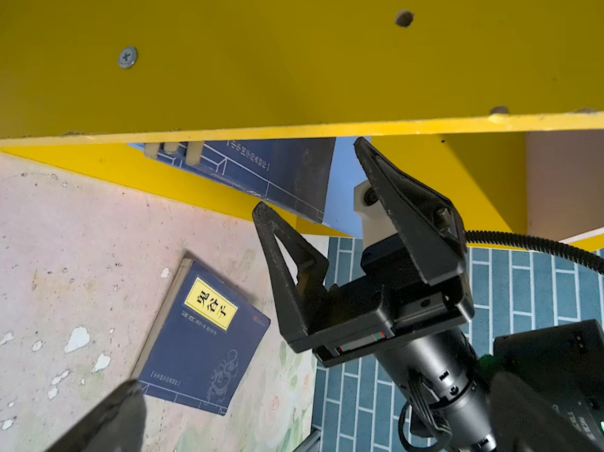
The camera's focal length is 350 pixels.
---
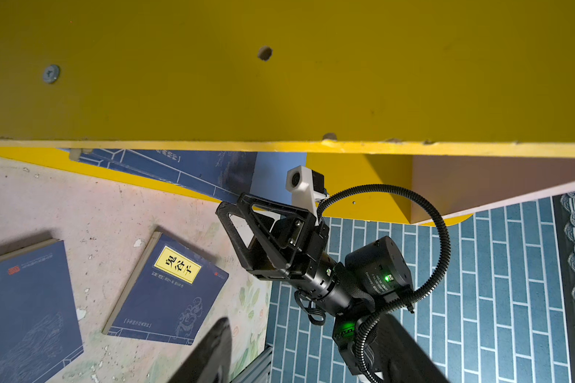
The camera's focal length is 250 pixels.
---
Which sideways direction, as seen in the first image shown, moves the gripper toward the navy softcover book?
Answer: left
